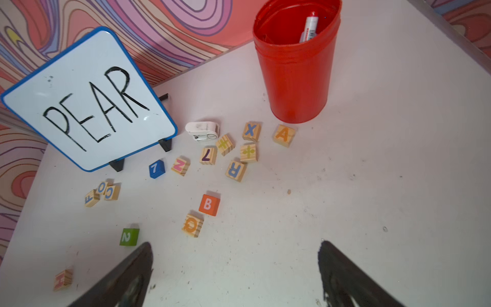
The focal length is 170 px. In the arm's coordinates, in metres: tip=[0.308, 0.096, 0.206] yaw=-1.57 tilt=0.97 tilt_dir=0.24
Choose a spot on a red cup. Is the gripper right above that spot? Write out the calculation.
Red cup: pixel (295, 65)
Where the gripper would land: (280, 249)
Error right in the image ≈ 0.054 m
Error up in the image ≈ 0.198 m
Image right, in the arm's axes = (cos(yaw), sin(yaw)) = (cos(-1.57), sin(-1.57)) = (0.001, -1.000)
Image up, in the arm's axes = (-sin(yaw), cos(yaw)) = (1.000, 0.001)
Move = error right * image right + error up * image up = 0.054 * (0.001, -1.000) + 0.198 * (1.000, 0.001) = (0.198, -0.054) m
Target = tip + move = (0.308, 0.096) + (0.198, -0.054) = (0.506, 0.042) m
Distance to move = sqrt(0.198^2 + (-0.054)^2) = 0.205 m
Lined up (within 0.02 m)? 0.205 >= 0.02, so no
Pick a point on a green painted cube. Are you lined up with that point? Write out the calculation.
Green painted cube: pixel (130, 232)
Where the gripper would land: (280, 249)
Error right in the image ≈ -0.296 m
Error up in the image ≈ 0.023 m
Image right, in the arm's axes = (cos(yaw), sin(yaw)) = (cos(-1.57), sin(-1.57)) = (0.001, -1.000)
Image up, in the arm's axes = (-sin(yaw), cos(yaw)) = (1.000, 0.001)
Move = error right * image right + error up * image up = -0.296 * (0.001, -1.000) + 0.023 * (1.000, 0.001) = (0.023, 0.296) m
Target = tip + move = (0.308, 0.096) + (0.023, 0.296) = (0.331, 0.392) m
Distance to move = sqrt(0.023^2 + 0.296^2) = 0.297 m
Lined up (within 0.02 m)? 0.297 >= 0.02, so no
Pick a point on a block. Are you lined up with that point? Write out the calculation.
Block: pixel (193, 224)
Where the gripper would land: (280, 249)
Error right in the image ≈ -0.149 m
Error up in the image ≈ 0.035 m
Image right, in the arm's axes = (cos(yaw), sin(yaw)) = (cos(-1.57), sin(-1.57)) = (0.001, -1.000)
Image up, in the arm's axes = (-sin(yaw), cos(yaw)) = (1.000, 0.001)
Move = error right * image right + error up * image up = -0.149 * (0.001, -1.000) + 0.035 * (1.000, 0.001) = (0.035, 0.149) m
Target = tip + move = (0.308, 0.096) + (0.035, 0.149) = (0.343, 0.245) m
Distance to move = sqrt(0.035^2 + 0.149^2) = 0.153 m
Lined up (within 0.02 m)? 0.153 >= 0.02, so no
